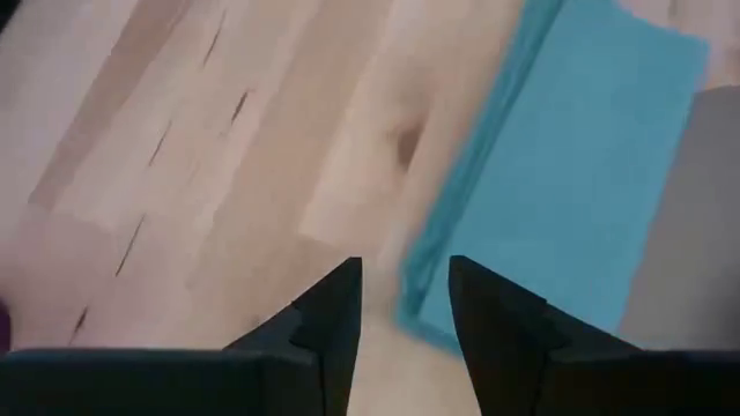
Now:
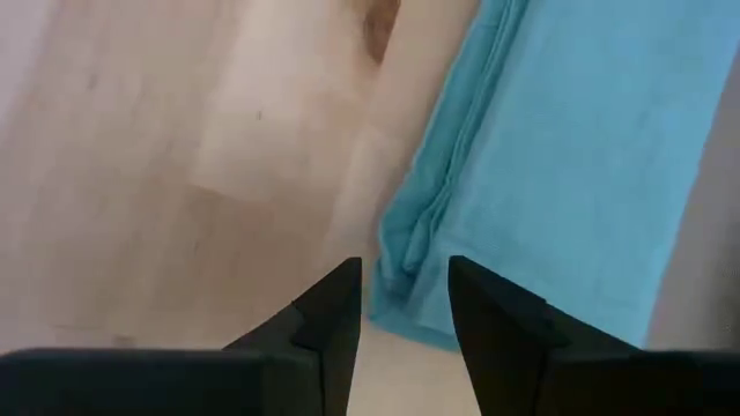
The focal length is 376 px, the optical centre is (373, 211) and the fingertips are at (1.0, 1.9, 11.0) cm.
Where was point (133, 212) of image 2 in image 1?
[268, 249]
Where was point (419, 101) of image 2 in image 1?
[431, 189]
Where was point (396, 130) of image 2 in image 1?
[416, 208]
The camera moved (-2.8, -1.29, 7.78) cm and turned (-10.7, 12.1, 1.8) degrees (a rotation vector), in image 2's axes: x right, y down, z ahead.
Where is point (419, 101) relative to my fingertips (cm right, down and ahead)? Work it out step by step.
Same point in image 1: (431, 189)
Lens distortion: small
With the camera's turn undone = (431, 189) rotated by (10.7, -12.1, -1.8) degrees = (350, 117)
Parallax in x = 350 - 419 = -69 px
Pixels from centre = 350 - 373 = -23 px
Depth = (focal length * move right - pixels from centre * move ahead) / parallax = (376 * (-2.8) - (-23) * 7.78) / (-69) = (-1052.8 - (-178.94)) / (-69) = -873.86 / (-69) = 12.7 cm
Right of the camera = (x - centre x) * depth / focal length = (419 - 373) * 12.7 / 376 = 1.6 cm
Down from the camera = (y - centre y) * depth / focal length = (101 - 211) * 12.7 / 376 = -3.7 cm
Offset = (right, down, depth) - fingertips = (1.6, -3.7, 12.7) - (1.0, 1.9, 11.0) = (0.6, -5.6, 1.7) cm
Between the fingers? no
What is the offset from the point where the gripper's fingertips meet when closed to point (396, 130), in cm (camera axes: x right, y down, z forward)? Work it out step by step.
Same point in image 1: (416, 208)
Lens distortion: small
With the camera's turn undone = (416, 208) rotated by (10.7, -12.1, -1.8) degrees = (335, 137)
Parallax in x = 335 - 396 = -61 px
Pixels from centre = 335 - 373 = -38 px
Depth = (focal length * move right - pixels from centre * move ahead) / parallax = (376 * (-2.8) - (-38) * 7.78) / (-61) = (-1052.8 - (-295.64)) / (-61) = -757.16 / (-61) = 12.4 cm
Right of the camera = (x - centre x) * depth / focal length = (396 - 373) * 12.4 / 376 = 0.8 cm
Down from the camera = (y - centre y) * depth / focal length = (130 - 211) * 12.4 / 376 = -2.7 cm
Offset = (right, down, depth) - fingertips = (0.8, -2.7, 12.4) - (1.0, 1.9, 11.0) = (-0.2, -4.6, 1.4) cm
Between the fingers? no
